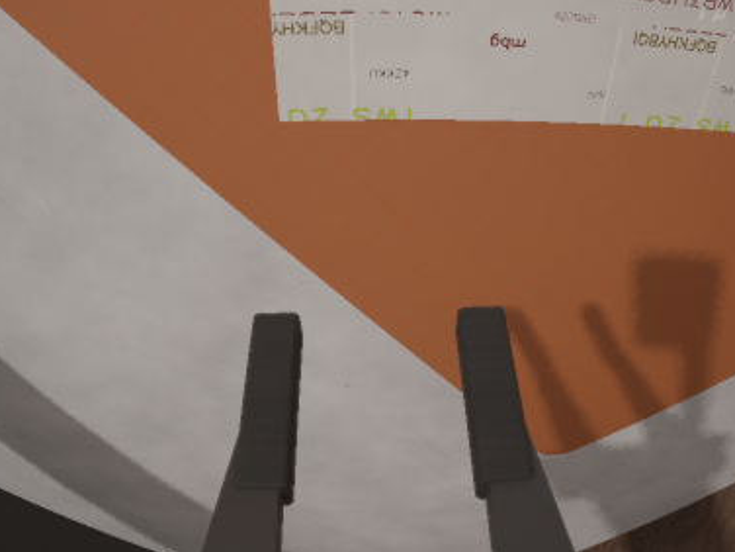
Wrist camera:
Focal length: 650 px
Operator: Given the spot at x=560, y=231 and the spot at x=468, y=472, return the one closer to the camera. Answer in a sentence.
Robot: The spot at x=560, y=231 is closest.
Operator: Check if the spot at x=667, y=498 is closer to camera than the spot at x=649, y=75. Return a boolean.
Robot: False
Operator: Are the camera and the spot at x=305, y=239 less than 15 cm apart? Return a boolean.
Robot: False
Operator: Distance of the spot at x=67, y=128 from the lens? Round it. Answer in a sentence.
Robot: The spot at x=67, y=128 sits about 20 cm away.
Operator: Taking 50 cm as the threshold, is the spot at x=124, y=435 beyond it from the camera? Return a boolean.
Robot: False
